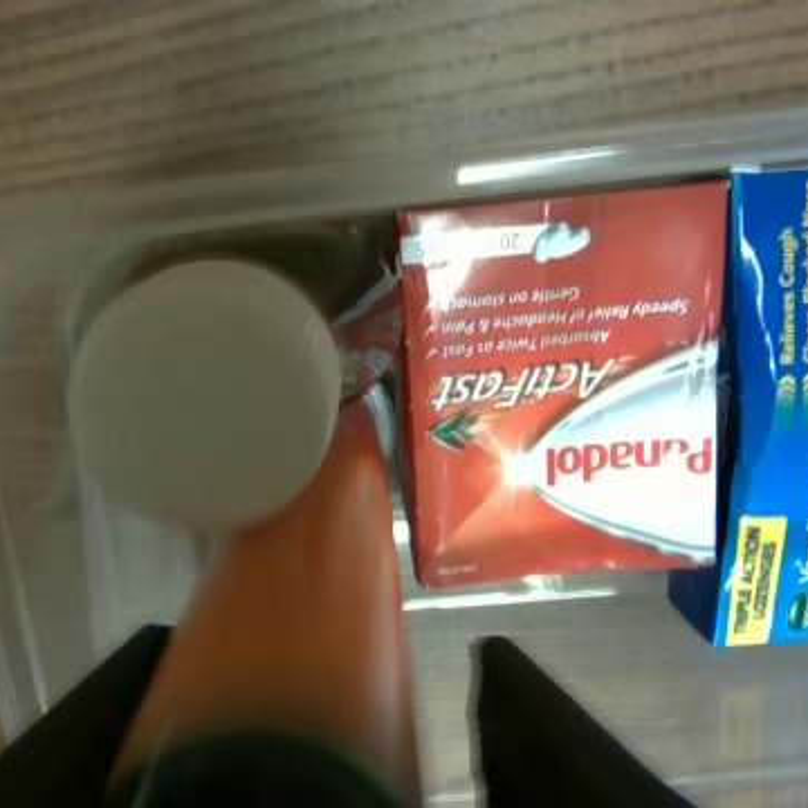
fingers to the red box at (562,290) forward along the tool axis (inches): 3.1
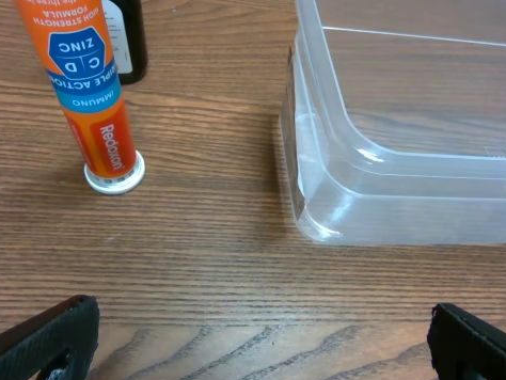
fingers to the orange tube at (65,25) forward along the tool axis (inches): 2.4
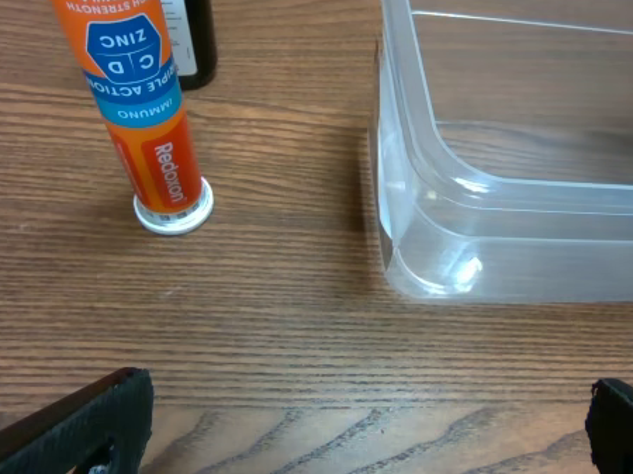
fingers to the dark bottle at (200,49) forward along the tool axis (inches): 7.1
